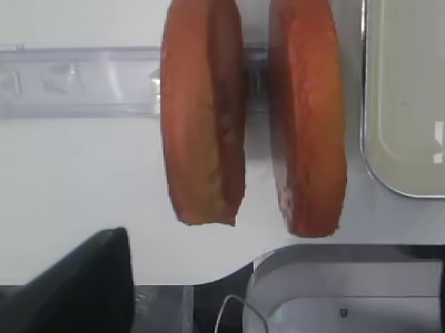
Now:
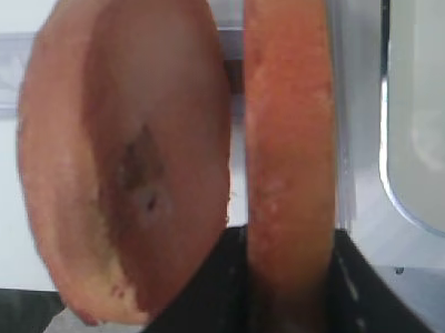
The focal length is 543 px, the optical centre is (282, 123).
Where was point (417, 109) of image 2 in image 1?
[380, 109]
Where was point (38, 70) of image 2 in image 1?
[176, 25]
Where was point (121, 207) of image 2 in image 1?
[220, 116]
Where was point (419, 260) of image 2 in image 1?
[380, 236]
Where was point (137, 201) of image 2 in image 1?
[223, 120]
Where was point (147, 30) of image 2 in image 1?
[226, 18]
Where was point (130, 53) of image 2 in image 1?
[221, 27]
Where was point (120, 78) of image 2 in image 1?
[219, 38]
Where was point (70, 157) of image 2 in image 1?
[198, 75]
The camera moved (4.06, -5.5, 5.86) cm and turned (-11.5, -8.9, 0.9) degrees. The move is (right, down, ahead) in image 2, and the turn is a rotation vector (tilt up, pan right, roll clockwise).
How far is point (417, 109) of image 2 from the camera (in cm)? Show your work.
Same point in image 1: (380, 109)
Lens distortion: small
With the camera's turn undone = (380, 109) rotated by (11.5, 8.9, -0.9) degrees = (473, -8)
Disparity in y = -8 - 109 = -117 px
Pixels from centre = -8 - 123 = -131 px
Depth = (focal length * move down - pixels from centre * move ahead) / disparity = (543 * (-5.5) - (-131) * 5.86) / (-117) = (-2986.5 - (-767.66)) / (-117) = -2218.84 / (-117) = 19.0 cm
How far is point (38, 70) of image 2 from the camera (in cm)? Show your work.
Same point in image 1: (176, 25)
Lens distortion: small
With the camera's turn undone = (176, 25) rotated by (11.5, 8.9, -0.9) degrees = (256, -89)
Disparity in x = 256 - 38 = 218 px
Pixels from centre = 256 - 282 = -26 px
Depth = (focal length * move right - pixels from centre * move ahead) / disparity = (543 * 4.06 - (-26) * 5.86) / 218 = (2204.58 - (-152.36)) / 218 = 2356.94 / 218 = 10.8 cm
